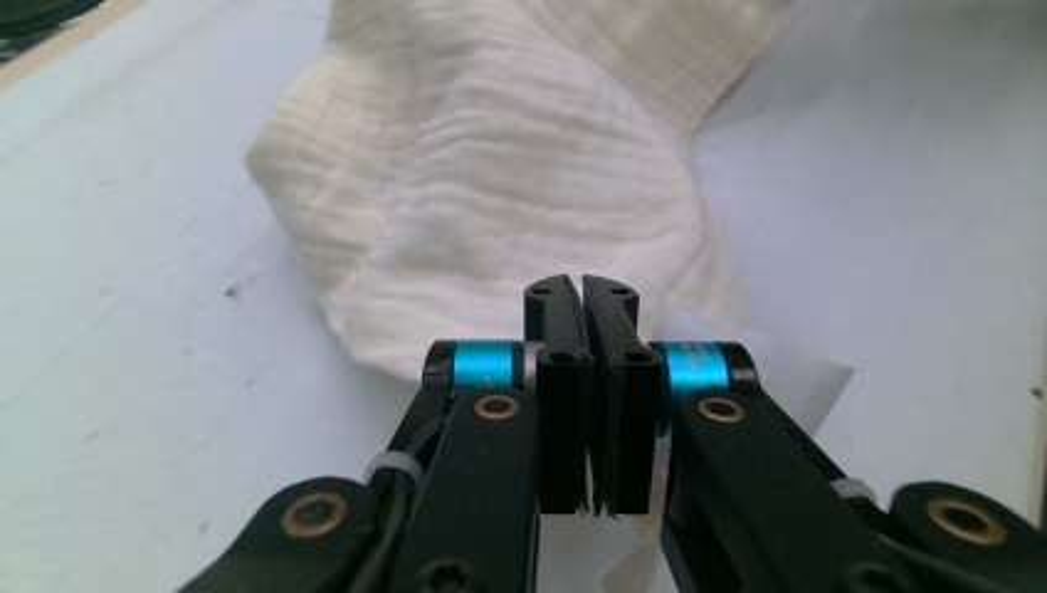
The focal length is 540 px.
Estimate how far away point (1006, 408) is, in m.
0.159
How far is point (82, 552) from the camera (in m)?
0.163
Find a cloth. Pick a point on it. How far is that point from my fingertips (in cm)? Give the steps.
Where the fingertips would meet: at (569, 332), depth ≈ 11.4 cm
Cloth: at (495, 174), depth ≈ 18.1 cm
Forward = object depth - fingertip depth = 18.1 - 11.4 = 6.7 cm
Right of the fingertips ≈ -1.9 cm
Down from the fingertips ≈ -4.9 cm
Straight-line distance = sqrt(forward^2 + right^2 + down^2) = sqrt(6.7^2 + (-1.9)^2 + (-4.9)^2) = 8.5 cm
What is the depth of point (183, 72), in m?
0.307
